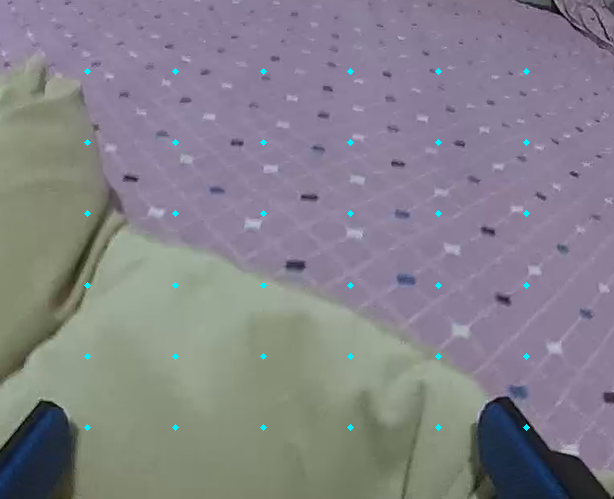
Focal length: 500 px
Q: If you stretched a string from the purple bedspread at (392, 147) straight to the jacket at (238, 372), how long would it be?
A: ~23.8 centimetres
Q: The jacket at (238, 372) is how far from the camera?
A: ~12.8 centimetres
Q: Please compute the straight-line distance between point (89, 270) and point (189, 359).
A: ~5.6 centimetres
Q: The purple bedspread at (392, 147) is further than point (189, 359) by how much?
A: ~20.0 centimetres
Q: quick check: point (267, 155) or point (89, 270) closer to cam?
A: point (89, 270)
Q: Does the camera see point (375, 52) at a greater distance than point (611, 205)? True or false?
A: true
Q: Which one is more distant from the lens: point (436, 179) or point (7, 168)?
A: point (436, 179)
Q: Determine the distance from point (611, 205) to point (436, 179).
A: ~15.6 centimetres
